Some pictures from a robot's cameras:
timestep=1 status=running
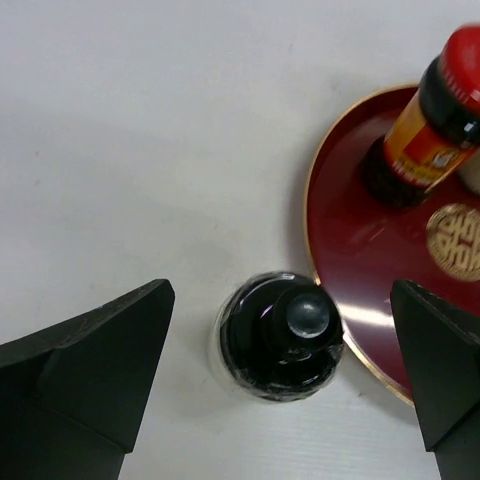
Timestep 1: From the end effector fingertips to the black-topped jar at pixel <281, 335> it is 18 mm.
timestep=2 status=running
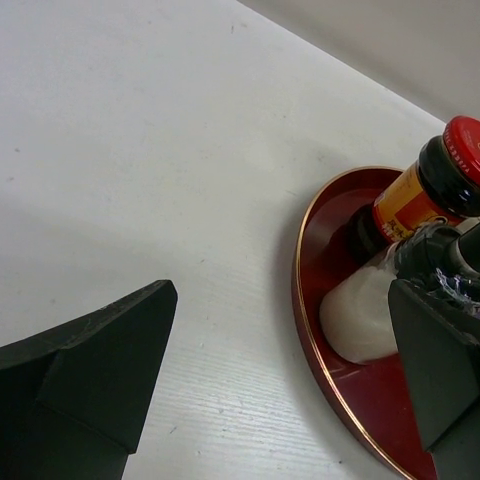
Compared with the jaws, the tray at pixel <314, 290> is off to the right.
